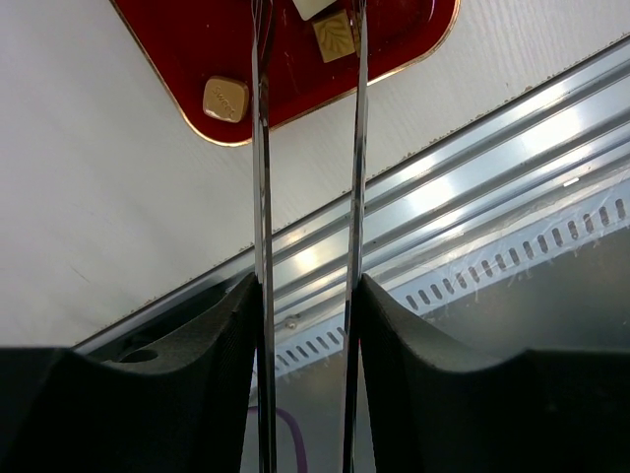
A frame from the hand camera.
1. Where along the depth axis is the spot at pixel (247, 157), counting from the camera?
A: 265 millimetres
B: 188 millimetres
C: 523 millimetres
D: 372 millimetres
A
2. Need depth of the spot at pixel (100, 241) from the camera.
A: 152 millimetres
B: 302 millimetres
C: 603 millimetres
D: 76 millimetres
B
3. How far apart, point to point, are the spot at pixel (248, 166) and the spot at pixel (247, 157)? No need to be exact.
6 millimetres.
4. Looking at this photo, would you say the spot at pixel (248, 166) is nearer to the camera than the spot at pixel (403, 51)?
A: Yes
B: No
B
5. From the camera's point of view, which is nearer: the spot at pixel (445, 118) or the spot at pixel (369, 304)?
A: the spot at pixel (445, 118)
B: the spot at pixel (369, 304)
B
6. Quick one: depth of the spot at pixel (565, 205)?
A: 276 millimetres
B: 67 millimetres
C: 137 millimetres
A
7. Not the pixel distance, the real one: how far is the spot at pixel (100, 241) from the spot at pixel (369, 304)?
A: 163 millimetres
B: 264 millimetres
B
